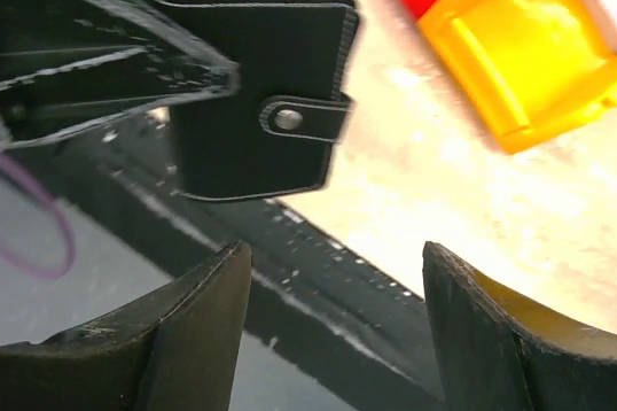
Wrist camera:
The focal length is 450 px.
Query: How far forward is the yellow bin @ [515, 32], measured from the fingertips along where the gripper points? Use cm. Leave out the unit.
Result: 23.8
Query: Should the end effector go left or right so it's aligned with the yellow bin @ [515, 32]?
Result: right
